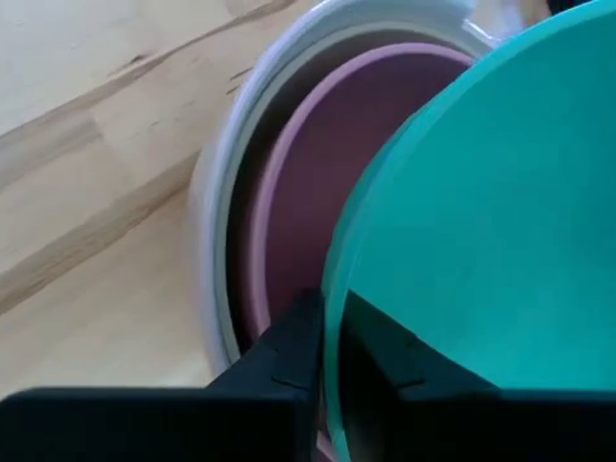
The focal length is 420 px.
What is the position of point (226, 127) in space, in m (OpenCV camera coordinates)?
(-0.022, -0.027, 0.108)

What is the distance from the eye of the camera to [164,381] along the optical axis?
0.18 meters

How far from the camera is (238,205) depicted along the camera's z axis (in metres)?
0.11

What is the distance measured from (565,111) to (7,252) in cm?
19.1

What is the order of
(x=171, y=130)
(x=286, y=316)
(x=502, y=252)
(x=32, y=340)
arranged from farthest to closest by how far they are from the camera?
1. (x=171, y=130)
2. (x=32, y=340)
3. (x=502, y=252)
4. (x=286, y=316)

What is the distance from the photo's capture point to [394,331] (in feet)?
0.25

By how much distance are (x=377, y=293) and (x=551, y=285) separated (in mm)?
65

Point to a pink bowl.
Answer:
(302,193)

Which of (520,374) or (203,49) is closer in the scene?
(520,374)

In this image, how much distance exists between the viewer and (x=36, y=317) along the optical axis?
0.507ft

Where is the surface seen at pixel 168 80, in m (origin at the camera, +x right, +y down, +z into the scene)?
(-0.062, -0.067, 0.181)

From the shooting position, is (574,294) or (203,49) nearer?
(574,294)

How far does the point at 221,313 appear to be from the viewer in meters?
0.11

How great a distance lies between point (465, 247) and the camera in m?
0.12

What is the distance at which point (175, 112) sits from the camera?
183 mm

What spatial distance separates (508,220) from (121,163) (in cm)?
14.7

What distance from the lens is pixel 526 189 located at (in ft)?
0.41

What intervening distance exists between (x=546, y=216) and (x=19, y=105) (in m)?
0.19
